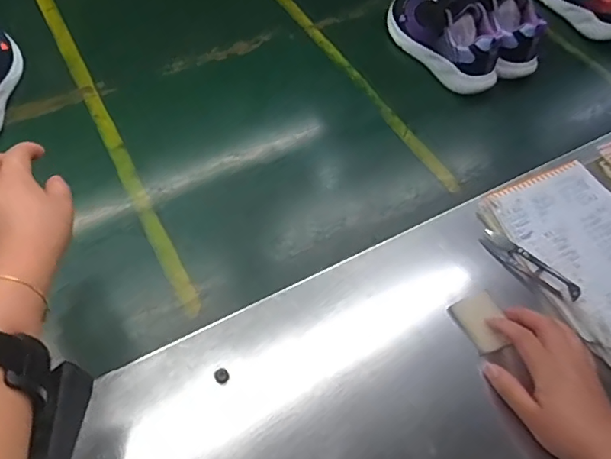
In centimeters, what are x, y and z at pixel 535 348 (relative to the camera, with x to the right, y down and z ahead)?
(19.8, 10.2, 47.9)

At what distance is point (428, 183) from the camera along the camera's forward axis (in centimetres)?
64.7

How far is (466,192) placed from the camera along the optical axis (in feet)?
2.064

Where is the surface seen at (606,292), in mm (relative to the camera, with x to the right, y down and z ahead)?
(299, 60, 552)

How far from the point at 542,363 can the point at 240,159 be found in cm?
38.6

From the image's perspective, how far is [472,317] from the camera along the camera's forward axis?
52.2 cm

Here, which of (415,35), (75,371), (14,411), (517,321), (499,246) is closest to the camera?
(14,411)

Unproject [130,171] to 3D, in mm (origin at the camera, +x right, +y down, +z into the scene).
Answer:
(-212, -71, 597)

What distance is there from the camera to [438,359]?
501 millimetres

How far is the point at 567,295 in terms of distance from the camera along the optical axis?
0.534 metres

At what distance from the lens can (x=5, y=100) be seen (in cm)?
60.1

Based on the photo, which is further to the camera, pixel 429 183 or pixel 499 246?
pixel 429 183

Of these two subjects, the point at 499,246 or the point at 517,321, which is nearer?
the point at 517,321

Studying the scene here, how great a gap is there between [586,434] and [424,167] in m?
0.332

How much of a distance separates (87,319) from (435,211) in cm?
45.4

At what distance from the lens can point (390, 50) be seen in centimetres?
79.8

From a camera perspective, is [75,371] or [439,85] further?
[439,85]

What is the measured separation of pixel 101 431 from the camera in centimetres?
42.8

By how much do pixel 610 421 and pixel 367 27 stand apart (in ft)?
2.101

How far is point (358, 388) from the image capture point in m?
0.474

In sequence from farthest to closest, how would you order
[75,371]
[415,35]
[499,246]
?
[415,35] > [499,246] > [75,371]

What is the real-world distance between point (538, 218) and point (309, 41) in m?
0.402

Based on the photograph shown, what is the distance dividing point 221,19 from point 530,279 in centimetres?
61.3
